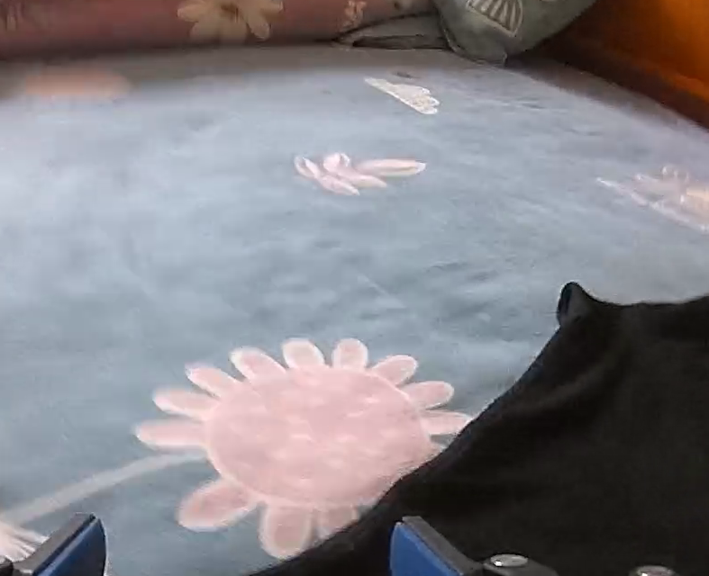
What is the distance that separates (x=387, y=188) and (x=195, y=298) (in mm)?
218

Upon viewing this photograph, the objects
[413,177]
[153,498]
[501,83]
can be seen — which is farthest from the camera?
[501,83]

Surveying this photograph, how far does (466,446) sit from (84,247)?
0.267m

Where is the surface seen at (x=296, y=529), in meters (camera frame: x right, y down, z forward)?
(-0.020, 0.091, 0.242)

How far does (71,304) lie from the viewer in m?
0.347

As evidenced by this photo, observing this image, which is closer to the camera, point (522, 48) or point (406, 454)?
point (406, 454)

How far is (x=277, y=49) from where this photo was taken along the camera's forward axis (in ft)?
3.159

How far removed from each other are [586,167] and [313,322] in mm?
432

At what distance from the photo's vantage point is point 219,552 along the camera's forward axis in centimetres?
22.6

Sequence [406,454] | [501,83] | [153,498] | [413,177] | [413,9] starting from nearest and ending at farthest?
1. [153,498]
2. [406,454]
3. [413,177]
4. [501,83]
5. [413,9]

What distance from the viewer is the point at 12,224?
0.416m

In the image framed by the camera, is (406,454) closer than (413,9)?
Yes

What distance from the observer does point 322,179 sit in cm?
53.6

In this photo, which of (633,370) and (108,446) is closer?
(108,446)

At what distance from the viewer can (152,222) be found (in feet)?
1.452

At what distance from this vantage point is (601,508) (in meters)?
0.263

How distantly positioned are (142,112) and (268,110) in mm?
129

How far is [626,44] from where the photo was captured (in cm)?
107.2

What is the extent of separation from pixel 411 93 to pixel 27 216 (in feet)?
1.696

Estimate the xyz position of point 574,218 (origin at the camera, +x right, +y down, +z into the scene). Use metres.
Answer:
(0.184, -0.061, 0.541)

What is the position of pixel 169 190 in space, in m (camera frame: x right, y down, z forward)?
(-0.137, -0.076, 0.491)

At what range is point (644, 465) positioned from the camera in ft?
0.949

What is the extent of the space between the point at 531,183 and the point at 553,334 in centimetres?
24.8
